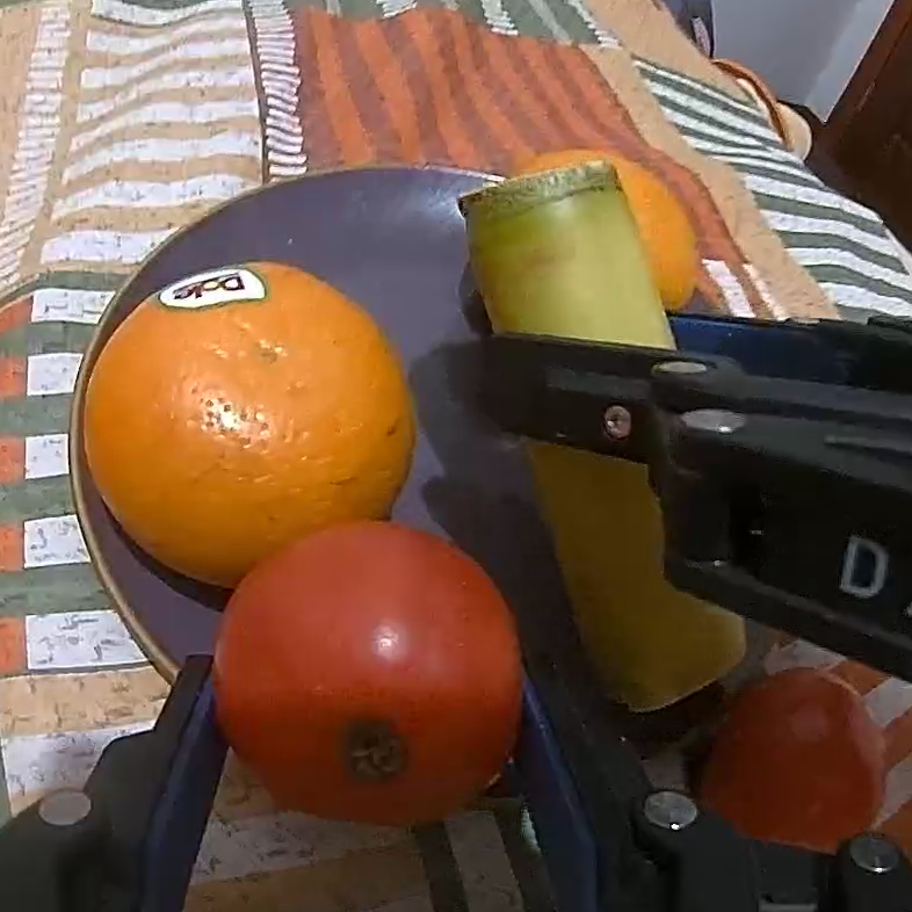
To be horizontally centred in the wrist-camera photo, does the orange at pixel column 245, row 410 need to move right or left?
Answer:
Right.
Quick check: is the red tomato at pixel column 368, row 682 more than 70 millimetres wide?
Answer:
No.
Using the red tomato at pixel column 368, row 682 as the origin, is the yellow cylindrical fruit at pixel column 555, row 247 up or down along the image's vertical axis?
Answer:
Up.
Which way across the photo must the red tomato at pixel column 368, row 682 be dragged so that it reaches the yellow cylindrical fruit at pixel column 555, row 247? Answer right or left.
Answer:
Right.
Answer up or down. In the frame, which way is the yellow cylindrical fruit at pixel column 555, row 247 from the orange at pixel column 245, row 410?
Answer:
Up.
